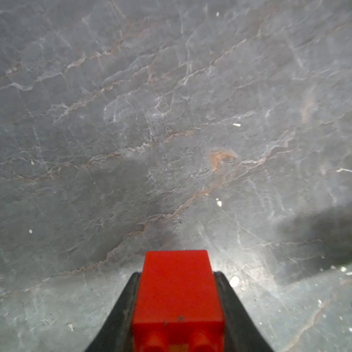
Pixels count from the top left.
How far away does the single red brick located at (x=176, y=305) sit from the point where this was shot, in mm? About 71 millimetres
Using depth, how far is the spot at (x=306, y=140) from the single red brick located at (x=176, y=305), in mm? About 139 millimetres
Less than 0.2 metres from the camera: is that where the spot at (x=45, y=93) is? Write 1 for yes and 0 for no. 1
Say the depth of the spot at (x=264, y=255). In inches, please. About 5.6 inches
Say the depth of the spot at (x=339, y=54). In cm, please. About 14.7 centimetres
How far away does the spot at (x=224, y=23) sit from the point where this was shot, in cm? About 13.7 centimetres
